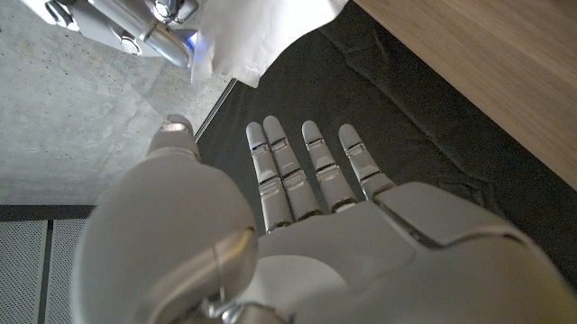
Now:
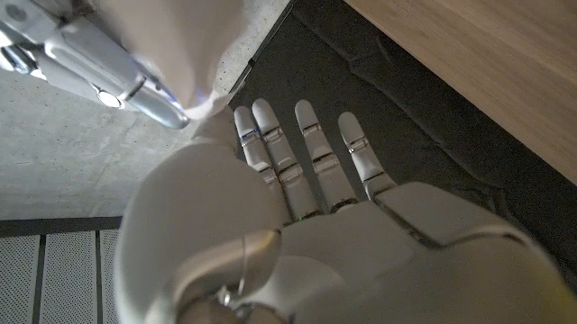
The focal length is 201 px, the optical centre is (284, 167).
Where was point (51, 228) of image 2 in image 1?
[58, 214]
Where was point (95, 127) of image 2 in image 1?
[97, 116]
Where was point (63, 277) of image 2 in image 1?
[68, 261]
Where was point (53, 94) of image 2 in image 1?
[57, 84]
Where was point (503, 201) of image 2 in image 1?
[491, 195]
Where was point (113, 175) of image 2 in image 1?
[116, 164]
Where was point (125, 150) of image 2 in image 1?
[128, 140]
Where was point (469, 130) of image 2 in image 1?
[460, 124]
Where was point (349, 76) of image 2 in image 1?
[344, 68]
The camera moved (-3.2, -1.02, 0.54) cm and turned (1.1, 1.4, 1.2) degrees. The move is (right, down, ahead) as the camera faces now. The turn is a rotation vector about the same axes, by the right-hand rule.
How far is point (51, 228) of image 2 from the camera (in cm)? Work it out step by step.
In image 1: (58, 214)
Lens distortion: small
Without the rotation = (58, 214) rotated by (-1.1, -1.4, -1.2) degrees = (46, 224)
Shift in x = 46 − 51 = -5 px, too small to triangulate
Depth by eye ≈ 100.1 cm
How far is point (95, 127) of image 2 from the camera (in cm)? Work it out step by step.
In image 1: (97, 116)
Lens distortion: small
Without the rotation = (97, 116) rotated by (-1.1, -1.4, -1.2) degrees = (87, 123)
Shift in x = 87 − 95 = -8 px, too small to triangulate
Depth by eye ≈ 78.7 cm
